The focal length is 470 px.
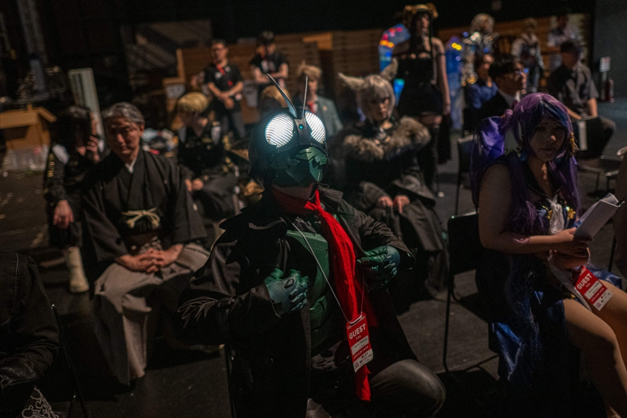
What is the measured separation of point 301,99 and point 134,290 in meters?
2.92

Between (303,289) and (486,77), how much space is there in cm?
478

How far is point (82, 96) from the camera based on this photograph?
388 inches

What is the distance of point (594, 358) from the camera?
1.99 meters

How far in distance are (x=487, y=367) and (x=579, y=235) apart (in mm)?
1102

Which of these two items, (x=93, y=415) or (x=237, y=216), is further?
(x=93, y=415)

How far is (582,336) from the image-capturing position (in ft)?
6.58

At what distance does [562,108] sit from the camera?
214cm

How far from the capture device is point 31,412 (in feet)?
5.61

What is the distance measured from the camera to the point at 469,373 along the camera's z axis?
2.74 metres

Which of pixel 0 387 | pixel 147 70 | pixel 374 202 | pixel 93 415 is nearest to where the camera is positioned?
pixel 0 387

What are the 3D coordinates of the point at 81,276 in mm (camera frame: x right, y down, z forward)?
(-2039, 591, 4129)

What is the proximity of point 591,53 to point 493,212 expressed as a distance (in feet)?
25.8

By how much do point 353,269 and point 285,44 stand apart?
8.42m

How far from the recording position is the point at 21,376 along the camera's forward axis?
5.24 feet

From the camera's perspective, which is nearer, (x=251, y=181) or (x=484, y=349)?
(x=484, y=349)

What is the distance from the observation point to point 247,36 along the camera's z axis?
1184 centimetres

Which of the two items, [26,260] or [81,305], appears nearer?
[26,260]

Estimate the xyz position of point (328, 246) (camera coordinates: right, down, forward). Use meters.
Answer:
(0.06, 0.14, 1.80)

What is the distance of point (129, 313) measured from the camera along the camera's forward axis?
283 cm

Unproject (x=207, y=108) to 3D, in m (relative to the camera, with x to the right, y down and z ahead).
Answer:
(-1.01, -0.96, 4.48)

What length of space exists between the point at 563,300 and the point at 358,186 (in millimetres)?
1732

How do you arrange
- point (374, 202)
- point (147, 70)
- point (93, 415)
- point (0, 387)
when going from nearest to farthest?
point (0, 387) → point (93, 415) → point (374, 202) → point (147, 70)
